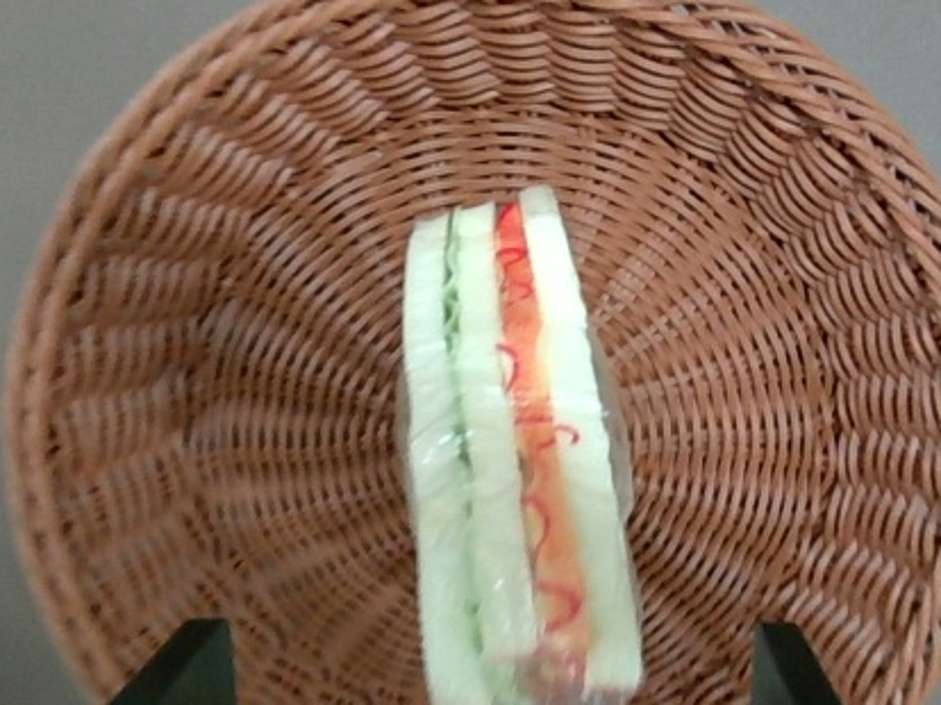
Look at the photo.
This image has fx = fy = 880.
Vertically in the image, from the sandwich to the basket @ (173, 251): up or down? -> up
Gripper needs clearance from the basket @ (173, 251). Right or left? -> right
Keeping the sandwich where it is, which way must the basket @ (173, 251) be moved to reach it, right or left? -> right
